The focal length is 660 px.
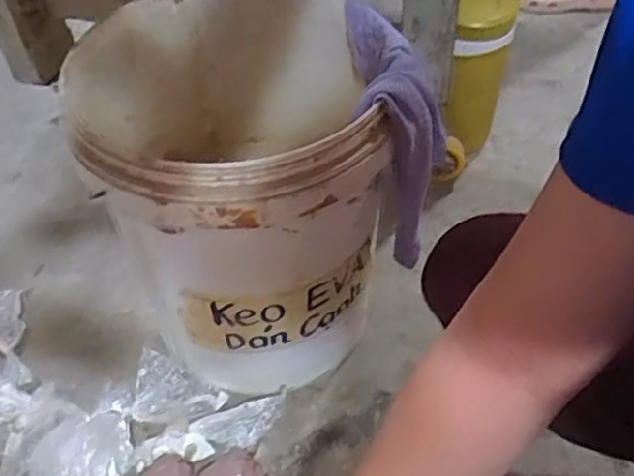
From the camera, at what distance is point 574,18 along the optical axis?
1.287 metres

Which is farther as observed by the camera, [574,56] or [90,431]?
[574,56]

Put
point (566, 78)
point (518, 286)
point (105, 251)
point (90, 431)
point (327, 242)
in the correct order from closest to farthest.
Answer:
point (518, 286)
point (327, 242)
point (90, 431)
point (105, 251)
point (566, 78)

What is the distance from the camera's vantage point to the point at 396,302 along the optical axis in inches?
33.78

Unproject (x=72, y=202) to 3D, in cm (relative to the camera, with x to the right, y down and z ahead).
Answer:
(-35.4, -5.1, 94.4)

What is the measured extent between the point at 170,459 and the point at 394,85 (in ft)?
1.475

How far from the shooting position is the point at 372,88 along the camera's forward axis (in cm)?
54.1

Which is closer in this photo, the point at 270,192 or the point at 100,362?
the point at 270,192

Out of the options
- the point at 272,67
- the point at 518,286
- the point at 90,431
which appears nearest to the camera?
the point at 518,286

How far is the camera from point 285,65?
745 mm

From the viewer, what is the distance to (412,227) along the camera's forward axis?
0.669 metres

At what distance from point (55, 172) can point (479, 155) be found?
2.093ft

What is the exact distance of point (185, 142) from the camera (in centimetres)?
77.9

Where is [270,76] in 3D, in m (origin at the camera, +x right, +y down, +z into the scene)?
(-0.053, -0.185, 0.756)

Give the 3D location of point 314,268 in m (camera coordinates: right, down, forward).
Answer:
(-0.003, 0.029, 0.620)

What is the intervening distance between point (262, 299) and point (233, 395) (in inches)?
7.59

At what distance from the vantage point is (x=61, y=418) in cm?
72.4

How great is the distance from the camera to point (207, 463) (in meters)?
0.703

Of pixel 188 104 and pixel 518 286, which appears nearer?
pixel 518 286

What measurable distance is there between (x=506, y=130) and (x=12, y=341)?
81.3 centimetres

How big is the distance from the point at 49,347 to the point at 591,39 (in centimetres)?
106.4

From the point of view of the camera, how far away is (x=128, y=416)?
0.692 metres

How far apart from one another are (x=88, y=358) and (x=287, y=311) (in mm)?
298
